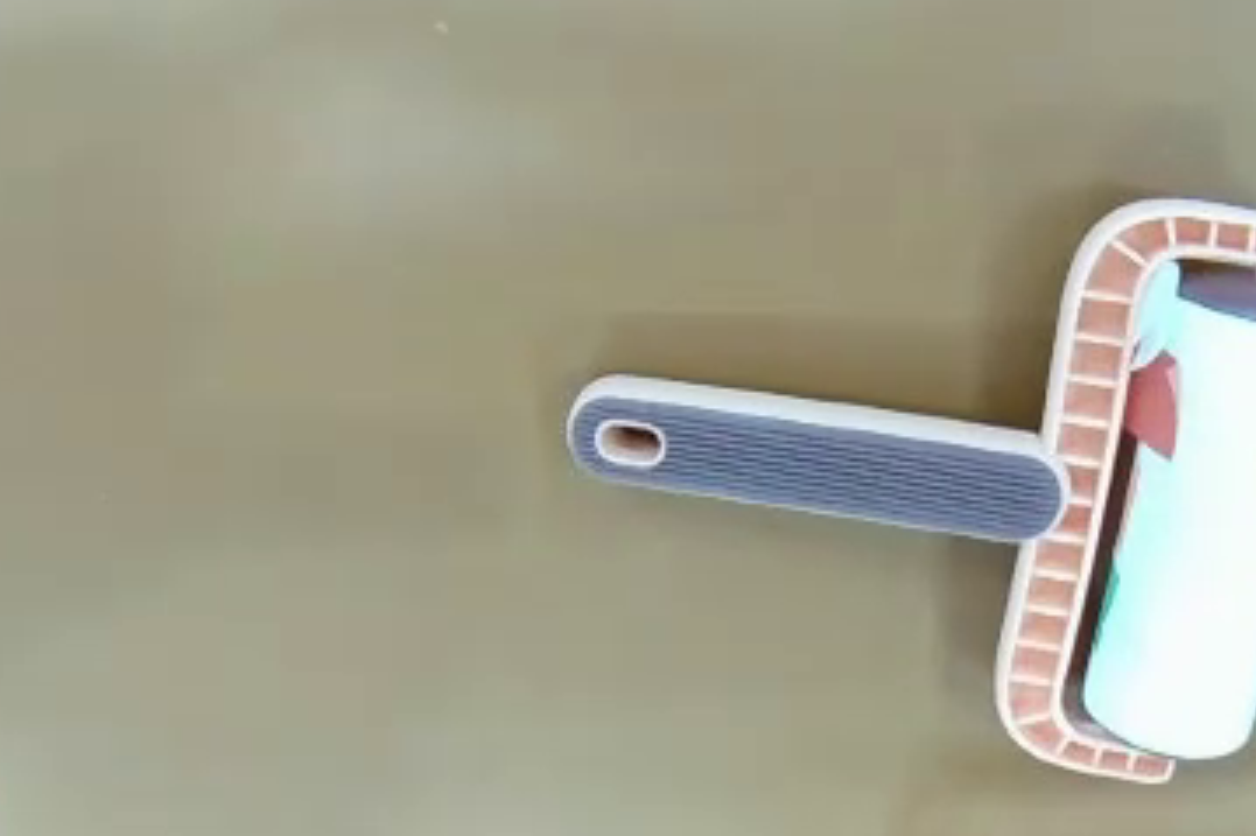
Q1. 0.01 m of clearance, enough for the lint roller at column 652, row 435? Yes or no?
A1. No

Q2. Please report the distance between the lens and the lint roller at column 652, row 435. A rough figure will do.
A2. 30 cm

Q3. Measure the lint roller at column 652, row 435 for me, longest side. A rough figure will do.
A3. 12 cm

